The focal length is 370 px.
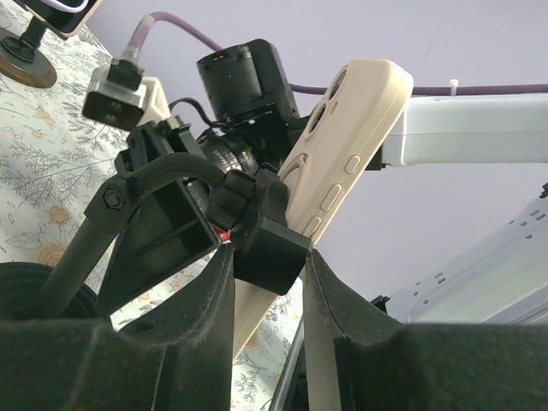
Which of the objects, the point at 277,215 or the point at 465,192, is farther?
the point at 465,192

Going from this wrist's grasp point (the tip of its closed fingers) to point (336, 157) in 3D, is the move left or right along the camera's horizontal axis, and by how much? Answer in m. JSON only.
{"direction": "right", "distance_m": 0.023}

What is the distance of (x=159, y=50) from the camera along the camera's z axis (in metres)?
0.71

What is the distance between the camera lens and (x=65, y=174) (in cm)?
37.6

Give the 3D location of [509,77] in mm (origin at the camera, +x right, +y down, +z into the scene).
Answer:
(377, -205, 582)

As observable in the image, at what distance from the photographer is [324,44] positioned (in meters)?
0.64

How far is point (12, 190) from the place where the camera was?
1.035ft

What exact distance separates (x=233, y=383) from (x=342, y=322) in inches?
13.21

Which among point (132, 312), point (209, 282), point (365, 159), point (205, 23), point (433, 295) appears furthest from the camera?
point (205, 23)

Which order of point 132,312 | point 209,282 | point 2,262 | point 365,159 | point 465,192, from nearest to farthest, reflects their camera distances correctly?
point 209,282 < point 365,159 < point 2,262 < point 132,312 < point 465,192

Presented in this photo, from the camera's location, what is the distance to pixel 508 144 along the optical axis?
0.29 m

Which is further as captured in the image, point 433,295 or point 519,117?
point 433,295

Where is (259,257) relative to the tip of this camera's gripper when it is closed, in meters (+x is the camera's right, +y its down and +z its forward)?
(-0.004, -0.002, -0.018)

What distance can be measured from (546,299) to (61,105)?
2.688ft

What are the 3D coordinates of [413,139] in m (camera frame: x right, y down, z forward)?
(0.112, -0.053, 0.296)

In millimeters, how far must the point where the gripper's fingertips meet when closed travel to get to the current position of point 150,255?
124

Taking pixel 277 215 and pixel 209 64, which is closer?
pixel 277 215

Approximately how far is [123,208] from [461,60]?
61.9cm

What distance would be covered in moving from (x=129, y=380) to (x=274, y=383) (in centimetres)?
41.8

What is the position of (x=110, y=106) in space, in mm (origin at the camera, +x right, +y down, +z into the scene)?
(-123, -74, 277)

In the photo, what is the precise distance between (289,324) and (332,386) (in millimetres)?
487

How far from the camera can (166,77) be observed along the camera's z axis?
71.5 centimetres

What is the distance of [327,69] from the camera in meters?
0.65

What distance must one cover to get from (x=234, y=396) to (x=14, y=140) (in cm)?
32.5

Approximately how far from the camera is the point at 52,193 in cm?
34.7

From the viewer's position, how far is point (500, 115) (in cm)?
28.2

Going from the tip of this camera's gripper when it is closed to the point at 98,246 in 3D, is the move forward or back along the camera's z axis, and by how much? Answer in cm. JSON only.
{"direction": "forward", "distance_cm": 2.8}
